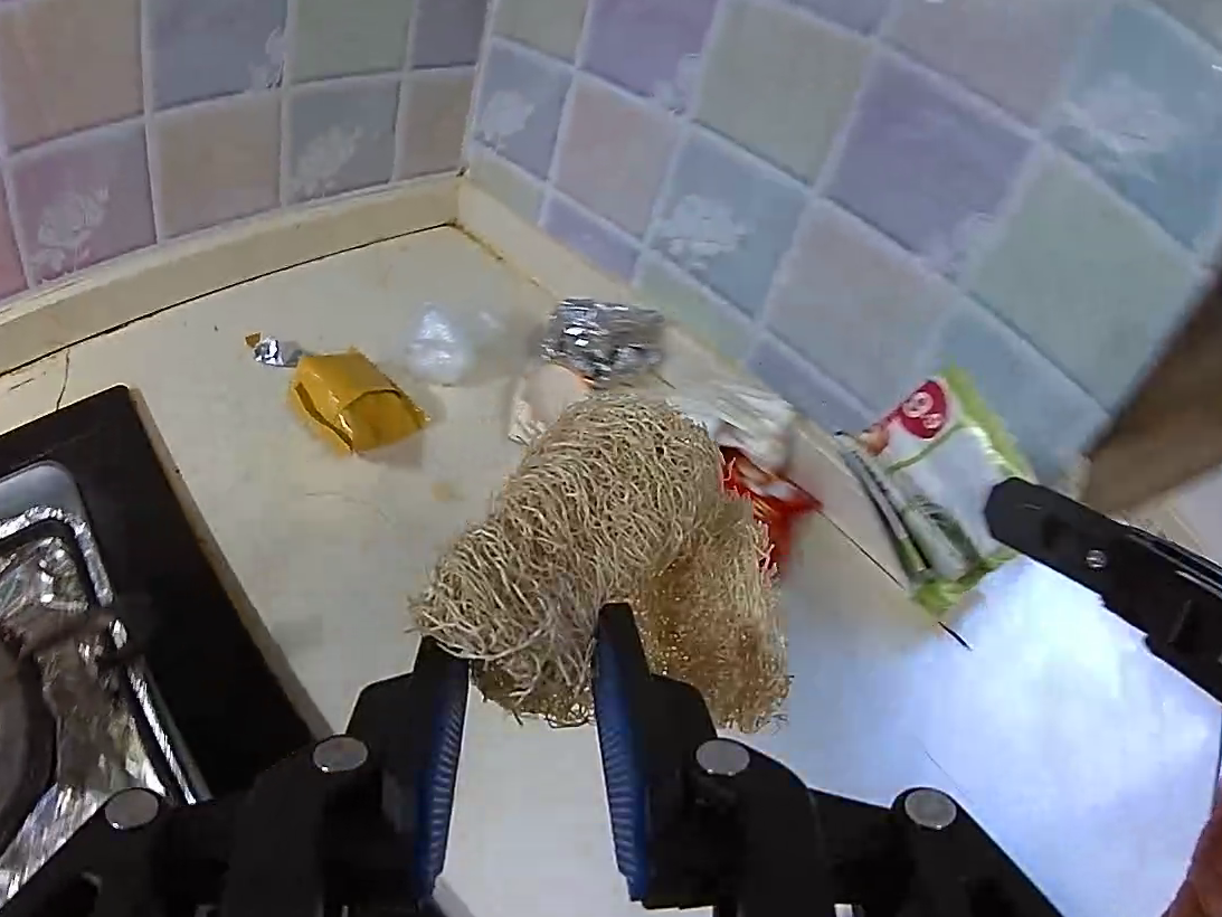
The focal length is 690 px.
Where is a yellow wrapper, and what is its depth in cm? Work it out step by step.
Location: (343, 395)
Edge pixels: (302, 358), (393, 442)
Apparent span = sqrt((393 - 302)^2 + (442 - 358)^2) = 124 px
Real span: about 7.1 cm
Distance from the camera = focal length * real span / apparent span = 690 * 7.1 / 124 = 39.5 cm
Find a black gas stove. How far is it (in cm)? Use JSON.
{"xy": [46, 586], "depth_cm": 27.7}
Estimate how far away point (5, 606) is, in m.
0.263
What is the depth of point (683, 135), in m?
0.399
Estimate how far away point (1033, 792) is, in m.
0.294
